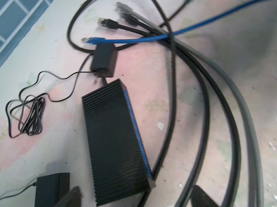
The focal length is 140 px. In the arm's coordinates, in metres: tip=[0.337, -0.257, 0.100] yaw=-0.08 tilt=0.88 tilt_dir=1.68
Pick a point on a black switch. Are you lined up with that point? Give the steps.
Black switch: pixel (113, 139)
Where the gripper would land, going straight down: (145, 185)
Gap right in the picture ≈ -0.040 m
Gap up in the picture ≈ 0.048 m
Picture right, in the arm's axes = (cos(yaw), sin(yaw)) = (cos(-0.08), sin(-0.08)) = (0.997, -0.080)
Picture up, in the arm's axes = (-sin(yaw), cos(yaw)) = (0.080, 0.997)
Move = gap right × picture right + gap up × picture up = -0.040 × (0.997, -0.080) + 0.048 × (0.080, 0.997) = (-0.036, 0.051) m
Goal = tip + move = (0.337, -0.257) + (-0.036, 0.051) = (0.301, -0.206) m
Length of the move = √((-0.036)² + 0.051²) = 0.062 m
Lined up (within 0.02 m)? 0.062 ≥ 0.02, so no
